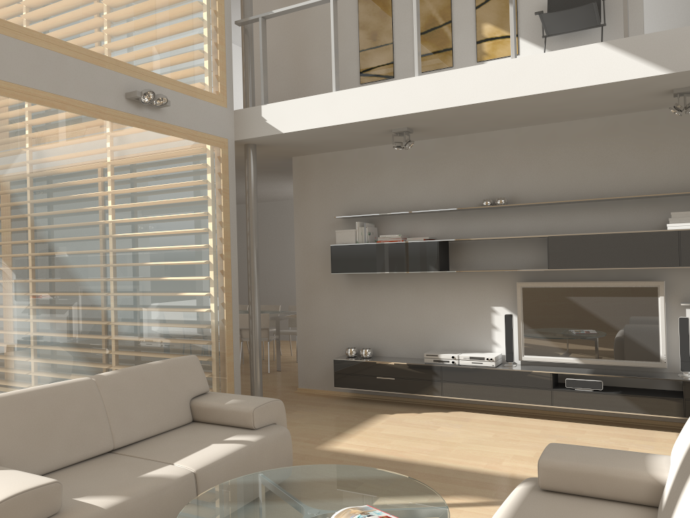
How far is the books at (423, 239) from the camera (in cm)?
597.2
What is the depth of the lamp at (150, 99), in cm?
484.1
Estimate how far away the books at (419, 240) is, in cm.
598.2
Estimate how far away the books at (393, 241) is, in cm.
610.7
